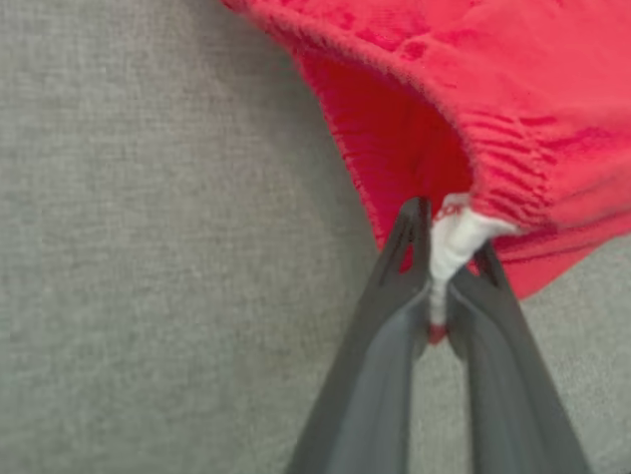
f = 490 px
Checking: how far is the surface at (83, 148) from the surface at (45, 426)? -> Approximately 6.5cm
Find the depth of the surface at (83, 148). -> Approximately 13.7cm
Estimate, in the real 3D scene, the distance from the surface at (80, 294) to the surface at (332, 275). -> Approximately 6.2cm
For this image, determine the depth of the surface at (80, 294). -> Approximately 12.8cm
